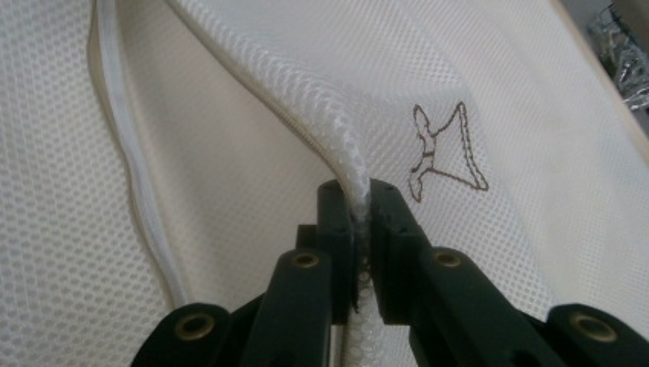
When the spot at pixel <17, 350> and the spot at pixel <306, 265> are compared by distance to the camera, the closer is the spot at pixel <306, 265>.
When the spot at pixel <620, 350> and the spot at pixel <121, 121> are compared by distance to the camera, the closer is the spot at pixel <620, 350>.
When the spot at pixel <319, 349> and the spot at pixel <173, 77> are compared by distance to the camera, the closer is the spot at pixel <319, 349>.
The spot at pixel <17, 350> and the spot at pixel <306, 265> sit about 14.0 cm from each other.
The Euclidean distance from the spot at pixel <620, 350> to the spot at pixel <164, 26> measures 22.4 cm.
